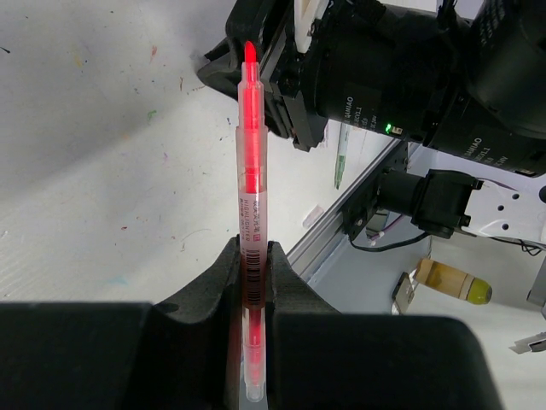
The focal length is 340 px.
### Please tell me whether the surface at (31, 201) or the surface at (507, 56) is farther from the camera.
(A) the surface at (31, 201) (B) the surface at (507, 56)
A

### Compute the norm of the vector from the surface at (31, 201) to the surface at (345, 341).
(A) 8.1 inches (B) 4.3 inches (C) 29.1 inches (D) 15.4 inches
A

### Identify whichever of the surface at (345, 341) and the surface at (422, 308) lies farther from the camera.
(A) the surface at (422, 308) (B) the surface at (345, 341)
A

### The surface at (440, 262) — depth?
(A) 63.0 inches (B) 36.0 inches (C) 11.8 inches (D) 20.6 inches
B

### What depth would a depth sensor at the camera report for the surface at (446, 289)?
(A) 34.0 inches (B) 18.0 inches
A

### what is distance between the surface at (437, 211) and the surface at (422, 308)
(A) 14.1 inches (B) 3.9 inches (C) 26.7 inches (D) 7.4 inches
C

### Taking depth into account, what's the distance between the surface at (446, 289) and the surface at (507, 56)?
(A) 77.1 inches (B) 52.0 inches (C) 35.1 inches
C

